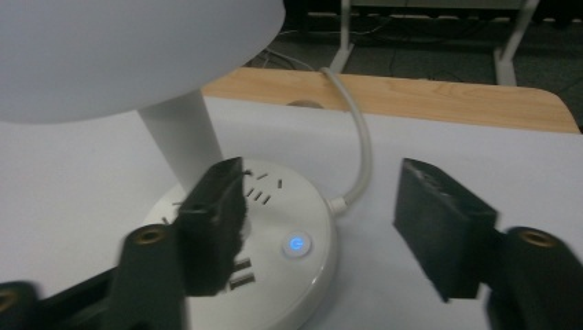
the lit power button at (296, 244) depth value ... 162 mm
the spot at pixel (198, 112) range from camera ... 109 mm
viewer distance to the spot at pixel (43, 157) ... 281 mm
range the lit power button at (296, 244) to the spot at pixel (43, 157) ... 270 mm
